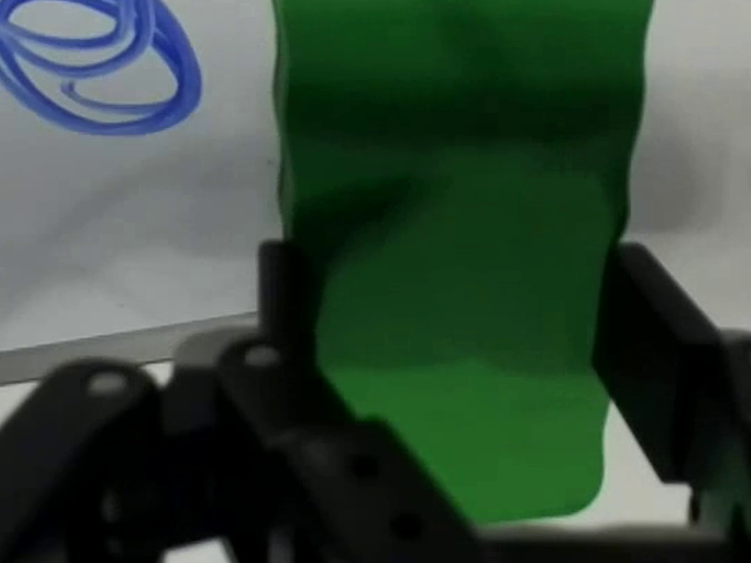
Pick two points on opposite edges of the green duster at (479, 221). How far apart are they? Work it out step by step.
Actual size ≈ 5.4 cm
Opposite edges: (284, 226), (627, 218)
Size in the image = √((627 − 284)² + (226 − 218)²) = 343 px
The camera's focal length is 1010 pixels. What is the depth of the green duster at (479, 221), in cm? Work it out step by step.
Distance from the camera = focal length × actual size / size in the image = 1010 × 5.4 / 343 = 15.9 cm
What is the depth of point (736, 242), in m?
0.283
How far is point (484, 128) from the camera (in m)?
0.154
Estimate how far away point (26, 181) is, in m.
0.293
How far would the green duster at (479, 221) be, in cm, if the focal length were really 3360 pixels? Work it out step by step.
Distance from the camera = focal length × actual size / size in the image = 3360 × 5.4 / 343 = 52.9 cm
